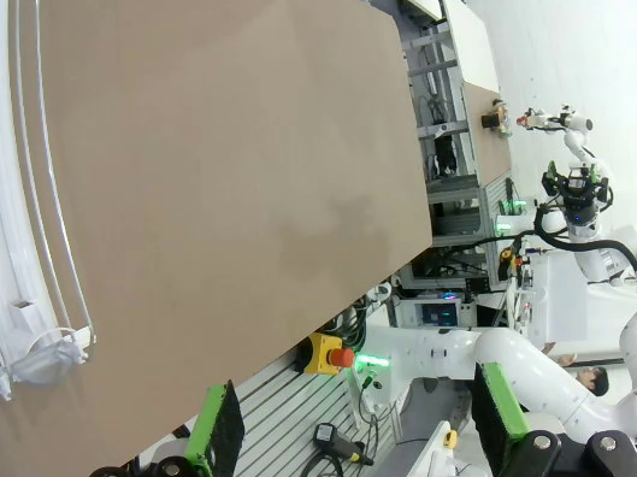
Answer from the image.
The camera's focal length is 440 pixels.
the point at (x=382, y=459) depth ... 105.5 centimeters
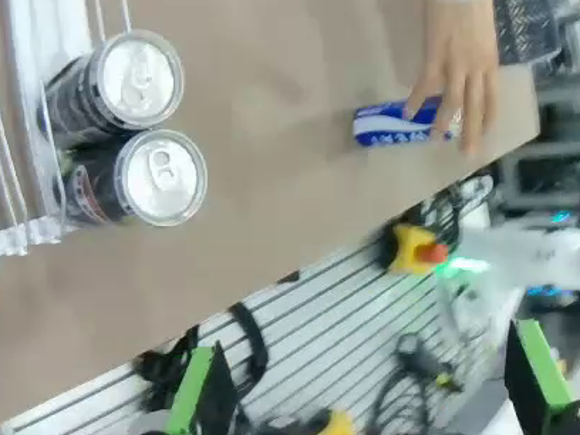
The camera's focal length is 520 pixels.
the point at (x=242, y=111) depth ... 50.5 centimeters
